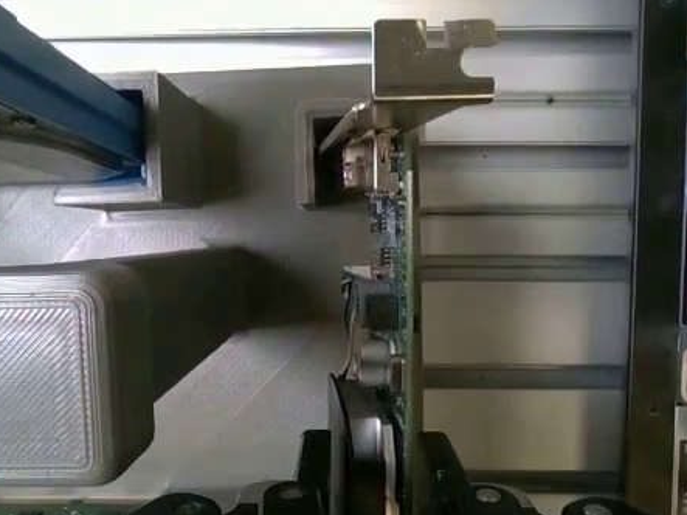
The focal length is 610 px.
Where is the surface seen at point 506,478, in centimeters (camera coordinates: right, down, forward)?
(6.0, 8.1, 22.3)

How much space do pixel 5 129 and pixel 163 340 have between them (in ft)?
0.188

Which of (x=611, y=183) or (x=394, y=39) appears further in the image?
(x=611, y=183)

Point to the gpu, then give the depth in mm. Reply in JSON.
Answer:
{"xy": [393, 287], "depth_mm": 148}

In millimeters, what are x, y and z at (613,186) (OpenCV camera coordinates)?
(95, -25, 219)

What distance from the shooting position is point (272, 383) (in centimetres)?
21.8

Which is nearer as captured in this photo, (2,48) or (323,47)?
(2,48)

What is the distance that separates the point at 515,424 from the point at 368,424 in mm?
105

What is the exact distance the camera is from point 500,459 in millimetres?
223

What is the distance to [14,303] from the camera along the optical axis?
0.075 metres

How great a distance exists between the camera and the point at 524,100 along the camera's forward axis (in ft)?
0.719

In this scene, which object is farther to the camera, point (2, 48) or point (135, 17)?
point (135, 17)

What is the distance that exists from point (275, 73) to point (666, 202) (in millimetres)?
137

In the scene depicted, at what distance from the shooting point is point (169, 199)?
0.182 metres

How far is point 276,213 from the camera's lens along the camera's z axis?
0.708 ft

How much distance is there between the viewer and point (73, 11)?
0.726ft

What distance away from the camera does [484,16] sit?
21.8 centimetres

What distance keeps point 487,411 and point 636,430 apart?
49 mm
